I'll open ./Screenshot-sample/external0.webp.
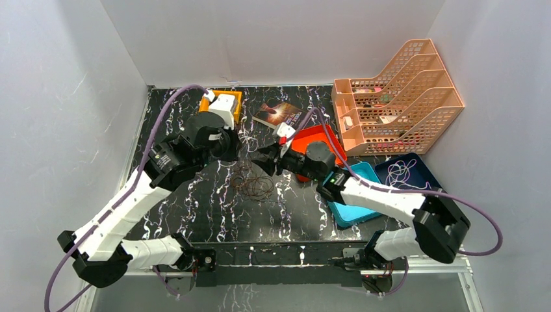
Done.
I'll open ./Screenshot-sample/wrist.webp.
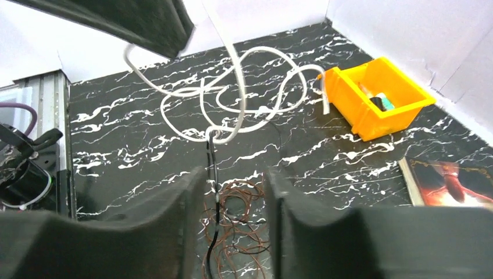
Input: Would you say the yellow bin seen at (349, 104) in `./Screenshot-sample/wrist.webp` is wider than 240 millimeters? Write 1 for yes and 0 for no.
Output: 0
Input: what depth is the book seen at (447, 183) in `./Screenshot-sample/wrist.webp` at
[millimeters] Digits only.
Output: 401
